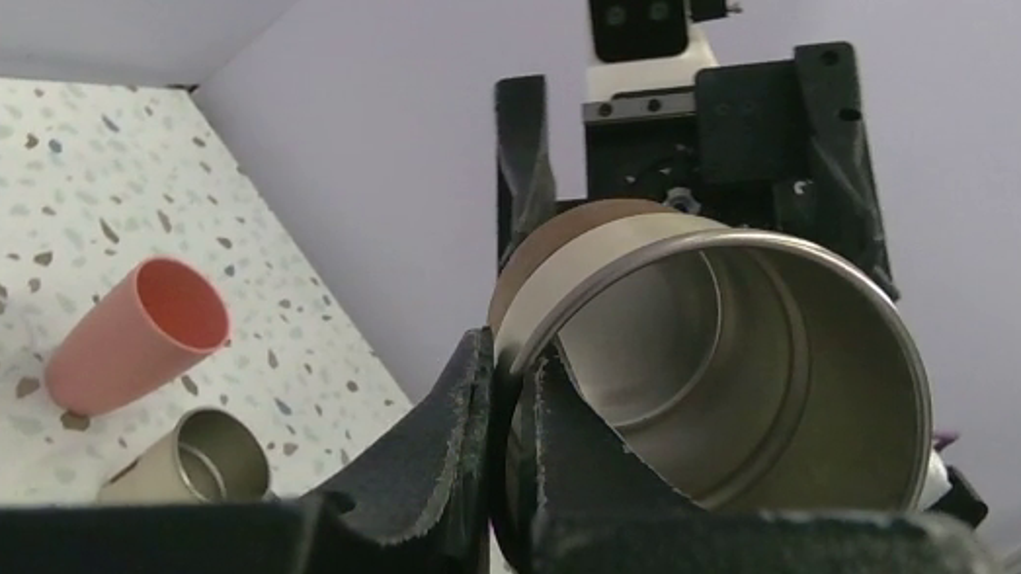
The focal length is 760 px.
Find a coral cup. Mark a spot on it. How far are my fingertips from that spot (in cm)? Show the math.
Where the fingertips would meet: at (518, 339), depth ≈ 14.8 cm
Coral cup: at (135, 334), depth ≈ 48.1 cm
Forward = object depth - fingertip depth = 48.1 - 14.8 = 33.3 cm
Right of the fingertips ≈ -26.3 cm
Down from the fingertips ≈ 5.3 cm
Distance = √(forward² + right² + down²) = √(33.3² + (-26.3)² + 5.3²) = 42.8 cm
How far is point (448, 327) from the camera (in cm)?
95.0
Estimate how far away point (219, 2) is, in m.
0.821
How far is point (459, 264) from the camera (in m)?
0.940
